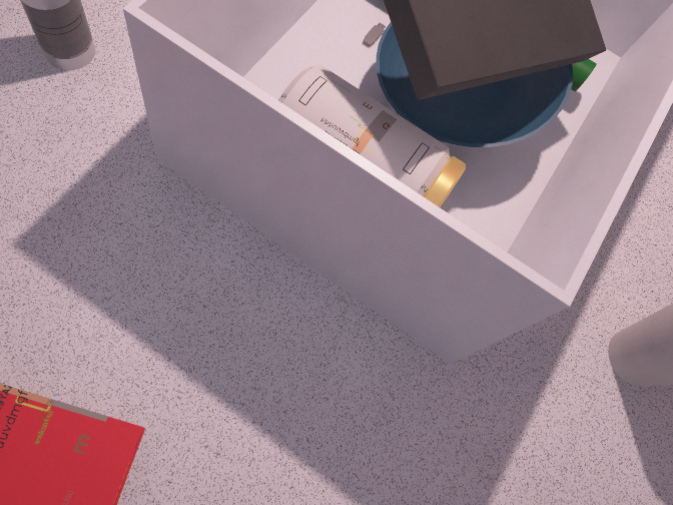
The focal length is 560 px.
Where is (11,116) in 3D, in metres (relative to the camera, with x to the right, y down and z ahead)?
(-0.279, -0.117, 0.464)

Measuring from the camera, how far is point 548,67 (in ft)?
1.51

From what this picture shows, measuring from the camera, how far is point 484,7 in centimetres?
40.3

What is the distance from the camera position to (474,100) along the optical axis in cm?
51.2

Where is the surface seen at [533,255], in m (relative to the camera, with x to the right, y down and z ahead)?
(0.141, 0.002, 0.410)

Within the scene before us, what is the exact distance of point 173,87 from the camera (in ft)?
1.18

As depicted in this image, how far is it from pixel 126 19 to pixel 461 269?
0.25 m

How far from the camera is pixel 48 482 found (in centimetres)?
36.0

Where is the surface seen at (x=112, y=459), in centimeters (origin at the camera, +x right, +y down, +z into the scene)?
(-15.2, 14.1, 37.2)

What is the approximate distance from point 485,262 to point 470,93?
0.835ft

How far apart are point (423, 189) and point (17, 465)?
0.34m

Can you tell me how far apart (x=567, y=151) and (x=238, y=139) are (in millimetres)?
336

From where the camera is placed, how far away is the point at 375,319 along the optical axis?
45.8cm

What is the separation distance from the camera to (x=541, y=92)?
0.50 metres

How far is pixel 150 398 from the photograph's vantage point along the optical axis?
404 mm

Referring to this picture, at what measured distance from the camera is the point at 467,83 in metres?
0.39
